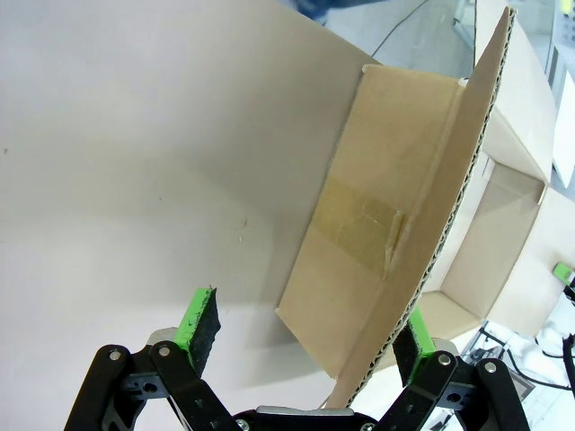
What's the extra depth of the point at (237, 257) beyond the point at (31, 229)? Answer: about 0.101 m
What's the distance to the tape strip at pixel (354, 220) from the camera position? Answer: about 0.252 m
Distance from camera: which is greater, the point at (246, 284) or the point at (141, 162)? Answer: the point at (246, 284)
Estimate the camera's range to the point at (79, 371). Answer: about 0.235 m
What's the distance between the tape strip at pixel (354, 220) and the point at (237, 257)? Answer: about 0.104 m
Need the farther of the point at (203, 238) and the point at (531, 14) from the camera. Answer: the point at (531, 14)
